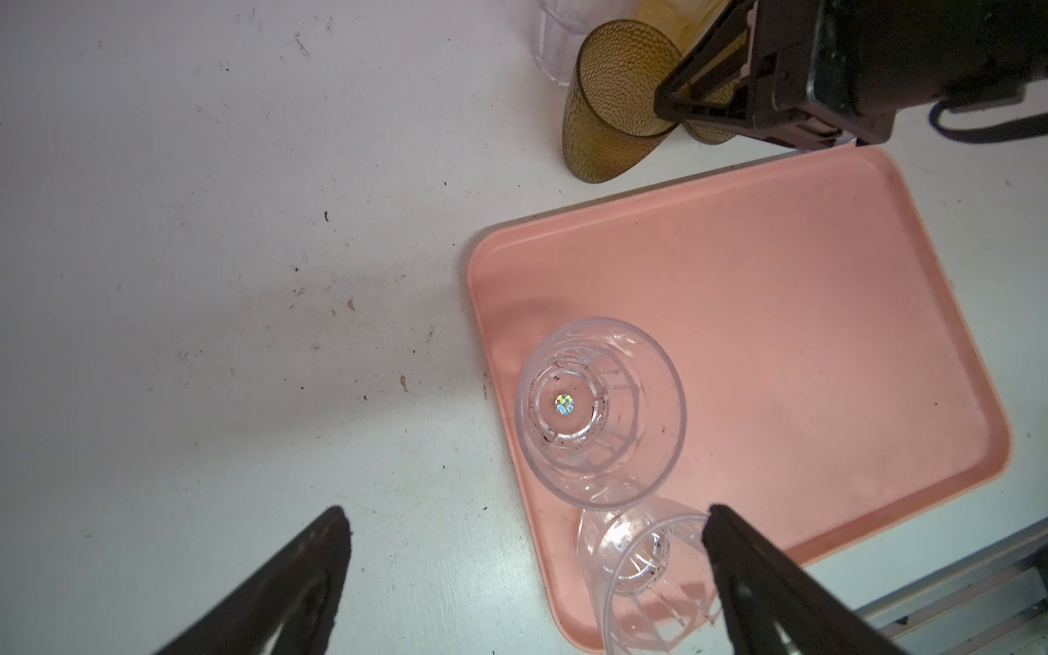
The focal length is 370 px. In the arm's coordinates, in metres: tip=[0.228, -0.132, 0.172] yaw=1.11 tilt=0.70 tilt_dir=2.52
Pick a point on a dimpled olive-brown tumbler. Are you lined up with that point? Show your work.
Dimpled olive-brown tumbler: at (627, 58)
Spot straight below the gripper: (495, 454)
Gap right in the picture ≈ 0.077 m
Gap up in the picture ≈ 0.230 m
Picture right, in the arm's axes = (cos(yaw), sin(yaw)) = (cos(1.11), sin(1.11)) = (0.445, 0.896)
Picture up, in the arm's axes = (-sin(yaw), cos(yaw)) = (-0.896, 0.445)
Move = gap right · picture right + gap up · picture up = 0.077 · (0.445, 0.896) + 0.230 · (-0.896, 0.445) = (-0.172, 0.171) m
Goal = tip + move = (0.228, -0.132) + (-0.172, 0.171) = (0.056, 0.039) m
Length of the move = √((-0.172)² + 0.171²) = 0.243 m
Lined up (within 0.02 m)? 0.243 ≥ 0.02, so no
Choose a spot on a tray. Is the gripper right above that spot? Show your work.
Tray: at (773, 267)
Spot straight below the gripper: (495, 454)
Gap right in the picture ≈ 0.221 m
Gap up in the picture ≈ 0.131 m
Picture right, in the arm's axes = (cos(yaw), sin(yaw)) = (cos(1.11), sin(1.11)) = (0.445, 0.896)
Picture up, in the arm's axes = (-sin(yaw), cos(yaw)) = (-0.896, 0.445)
Move = gap right · picture right + gap up · picture up = 0.221 · (0.445, 0.896) + 0.131 · (-0.896, 0.445) = (-0.019, 0.256) m
Goal = tip + move = (0.228, -0.132) + (-0.019, 0.256) = (0.209, 0.124) m
Length of the move = √((-0.019)² + 0.256²) = 0.257 m
Lined up (within 0.02 m)? 0.257 ≥ 0.02, so no
